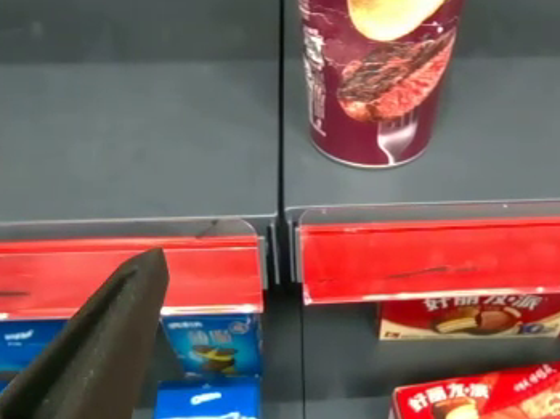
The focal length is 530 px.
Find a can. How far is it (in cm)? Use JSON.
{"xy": [377, 37], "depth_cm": 20.9}
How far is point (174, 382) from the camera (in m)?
0.491
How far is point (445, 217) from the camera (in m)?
0.256
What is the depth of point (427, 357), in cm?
63.3
